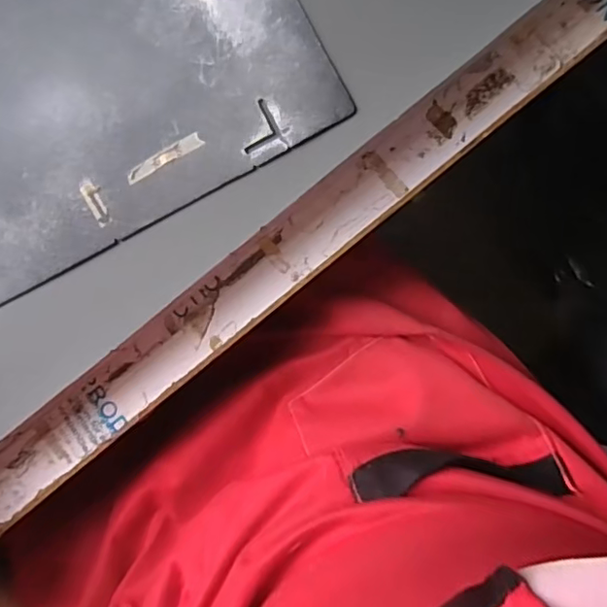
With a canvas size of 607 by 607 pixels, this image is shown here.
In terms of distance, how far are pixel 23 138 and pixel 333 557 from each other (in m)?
0.322

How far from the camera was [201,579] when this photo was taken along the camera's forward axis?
41.2cm

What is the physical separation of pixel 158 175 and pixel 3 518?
0.288m

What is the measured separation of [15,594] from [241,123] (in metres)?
0.443

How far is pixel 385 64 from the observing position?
1.449 feet

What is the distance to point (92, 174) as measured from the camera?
0.348 metres

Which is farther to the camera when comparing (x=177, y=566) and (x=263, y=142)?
(x=177, y=566)

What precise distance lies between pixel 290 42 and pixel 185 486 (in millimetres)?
348

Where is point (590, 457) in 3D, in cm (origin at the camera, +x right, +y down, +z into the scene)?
(18.2, 9.3, 38.8)

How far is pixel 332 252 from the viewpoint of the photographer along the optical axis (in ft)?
1.241

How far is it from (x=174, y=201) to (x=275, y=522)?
0.213 meters

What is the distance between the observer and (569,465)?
1.271 feet

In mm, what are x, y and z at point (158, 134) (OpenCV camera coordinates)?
(-95, -112, 340)

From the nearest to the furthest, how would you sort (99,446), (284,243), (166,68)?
(166,68)
(284,243)
(99,446)

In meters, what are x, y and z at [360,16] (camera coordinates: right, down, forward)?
(0.046, -0.236, 0.416)

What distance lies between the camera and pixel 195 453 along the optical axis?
18.31 inches

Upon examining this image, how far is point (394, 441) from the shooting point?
394mm

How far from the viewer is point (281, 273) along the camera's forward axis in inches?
15.11

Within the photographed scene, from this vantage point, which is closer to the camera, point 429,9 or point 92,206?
point 92,206

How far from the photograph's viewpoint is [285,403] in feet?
1.491

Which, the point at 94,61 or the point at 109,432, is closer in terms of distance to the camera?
the point at 94,61

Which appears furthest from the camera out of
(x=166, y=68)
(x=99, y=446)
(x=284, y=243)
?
(x=99, y=446)

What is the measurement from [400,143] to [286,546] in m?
0.260
